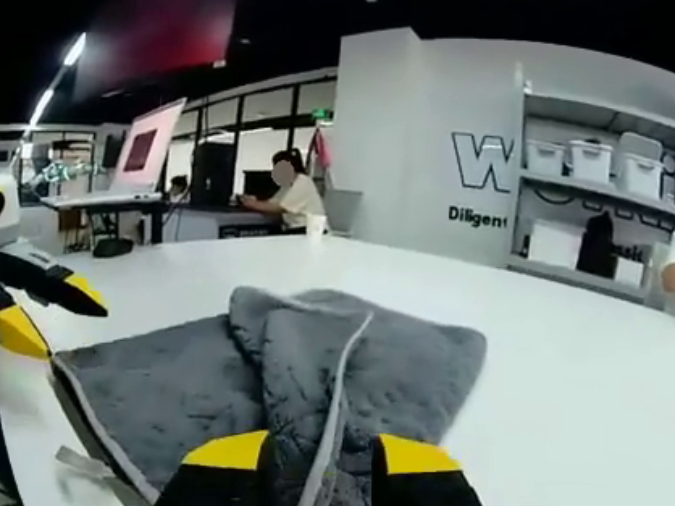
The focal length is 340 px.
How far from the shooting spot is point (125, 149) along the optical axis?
871 mm

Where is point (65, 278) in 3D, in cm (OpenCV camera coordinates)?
(-21.6, 1.6, 20.8)

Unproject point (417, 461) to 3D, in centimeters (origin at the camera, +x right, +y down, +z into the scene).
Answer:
(2.4, 5.8, 8.1)

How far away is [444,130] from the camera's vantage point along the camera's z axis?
270.5 centimetres

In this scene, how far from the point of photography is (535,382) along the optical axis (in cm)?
28.4

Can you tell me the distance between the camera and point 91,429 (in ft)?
0.483

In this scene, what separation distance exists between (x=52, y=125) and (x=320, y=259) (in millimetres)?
7338

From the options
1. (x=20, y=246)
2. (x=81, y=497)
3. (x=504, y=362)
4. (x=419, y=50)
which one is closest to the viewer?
(x=81, y=497)

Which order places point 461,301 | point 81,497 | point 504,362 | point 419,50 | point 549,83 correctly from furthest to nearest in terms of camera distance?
point 419,50 > point 549,83 > point 461,301 > point 504,362 > point 81,497

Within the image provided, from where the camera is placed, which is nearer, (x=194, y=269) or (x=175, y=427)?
(x=175, y=427)

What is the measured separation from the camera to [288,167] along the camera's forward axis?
252.5 centimetres

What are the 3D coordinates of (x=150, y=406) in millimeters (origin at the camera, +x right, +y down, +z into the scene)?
(-111, 91, 167)

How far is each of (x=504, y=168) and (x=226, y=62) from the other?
2.459 meters

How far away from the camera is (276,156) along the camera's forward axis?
8.420ft

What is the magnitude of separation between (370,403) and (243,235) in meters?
2.500

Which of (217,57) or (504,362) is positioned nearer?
(504,362)

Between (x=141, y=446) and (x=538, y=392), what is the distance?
1.066 feet

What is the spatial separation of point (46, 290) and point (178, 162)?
19.816 feet

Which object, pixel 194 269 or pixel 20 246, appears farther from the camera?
pixel 194 269

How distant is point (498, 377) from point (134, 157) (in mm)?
969

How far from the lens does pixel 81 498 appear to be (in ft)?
0.321

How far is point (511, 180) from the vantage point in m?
2.470

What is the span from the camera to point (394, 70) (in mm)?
2700
